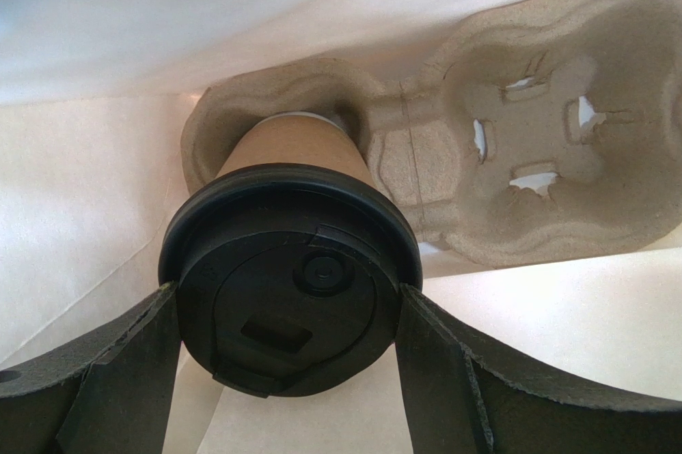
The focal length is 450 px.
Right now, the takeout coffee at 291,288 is 0.6 in from the gripper tips.
